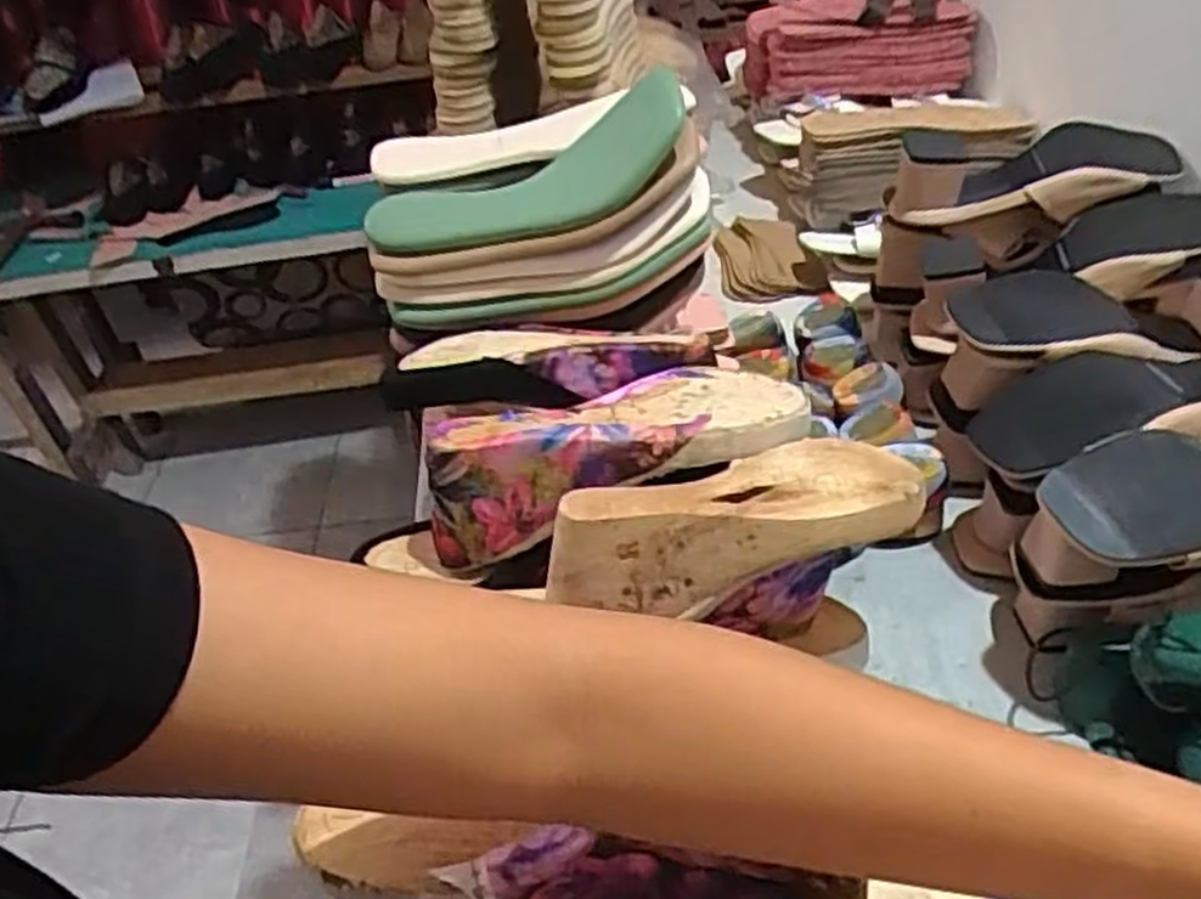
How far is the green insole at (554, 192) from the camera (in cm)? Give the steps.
Edges: (374, 247), (684, 100)
Real size ≈ 23.4 cm
Size in pixels = √((684 − 374)² + (247 − 100)²) = 343 px
Focal length ≈ 970 px
Distance = focal length × real size ÷ size in pixels = 970 × 23.4 ÷ 343 = 66.2 cm
